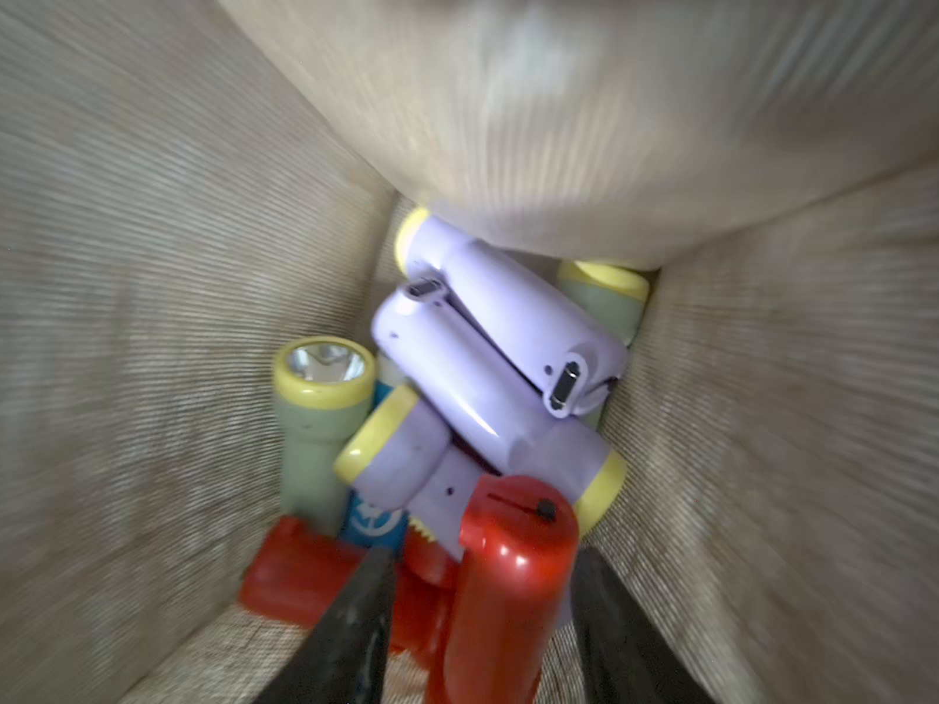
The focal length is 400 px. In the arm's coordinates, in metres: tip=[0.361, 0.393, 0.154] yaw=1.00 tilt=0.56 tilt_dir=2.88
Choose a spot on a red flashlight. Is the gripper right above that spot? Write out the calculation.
Red flashlight: pixel (515, 585)
Where the gripper would land: (505, 538)
Gap right in the image ≈ 0.003 m
Gap up in the image ≈ -0.012 m
Image right, in the arm's axes = (cos(yaw), sin(yaw)) = (cos(1.00), sin(1.00)) = (0.540, 0.841)
Image up, in the arm's axes = (-sin(yaw), cos(yaw)) = (-0.841, 0.540)
Move = gap right × image right + gap up × image up = 0.003 × (0.540, 0.841) + (-0.012) × (-0.841, 0.540) = (0.012, -0.004) m
Goal = tip + move = (0.361, 0.393) + (0.012, -0.004) = (0.373, 0.389) m
Distance to move = √(0.012² + (-0.004)²) = 0.013 m
Lined up (within 0.02 m)? 0.013 < 0.02, so yes
